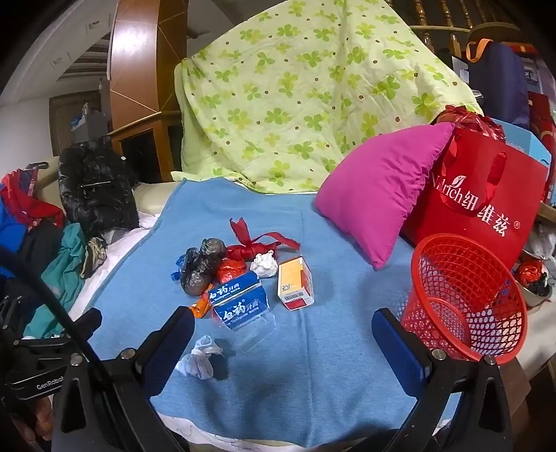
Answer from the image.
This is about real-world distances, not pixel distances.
What distance is there between pixel (124, 266) and pixel (255, 417)? Tell me briefly. Answer: Straight-line distance, pixel (124, 266) to pixel (255, 417): 52.1 centimeters.
Roughly how far is pixel (195, 415) from pixel (99, 259) in the actual scene? Use a full sentence. Answer: The actual distance between pixel (195, 415) and pixel (99, 259) is close to 58.1 centimeters.
For this image, determine the depth of pixel (99, 259). Use a full sentence. Answer: Along the camera's viewing axis, pixel (99, 259) is 49.8 centimeters out.
How far does pixel (124, 266) lie from the point of view of this shot? Use a full sentence. Answer: Pixel (124, 266) has a depth from the camera of 48.5 centimeters.
Not the pixel distance, the real one: how far is pixel (361, 403) from pixel (428, 336)? Use a full sentence. Answer: The distance from pixel (361, 403) to pixel (428, 336) is 12.5 centimeters.
How far into the scene is pixel (428, 336), counting from the camera? Use a full sentence. Answer: Looking through the camera, pixel (428, 336) is about 19.7 centimeters away.
